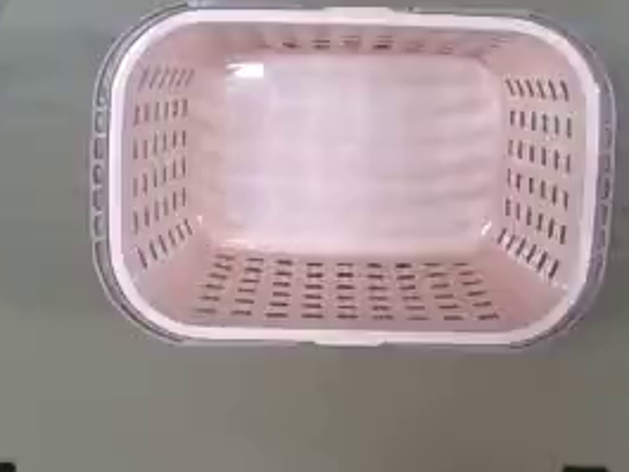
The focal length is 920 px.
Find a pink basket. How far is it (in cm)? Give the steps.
Location: (354, 314)
Edge pixels: (90, 170), (610, 183)
Size in the image = √((610 - 90)² + (183 - 170)²) = 520 px
Real size ≈ 30.1 cm
Depth = focal length × real size / size in the image = 920 × 30.1 / 520 = 53.3 cm
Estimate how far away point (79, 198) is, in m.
0.707
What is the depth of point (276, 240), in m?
0.708
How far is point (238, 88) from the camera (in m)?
0.693
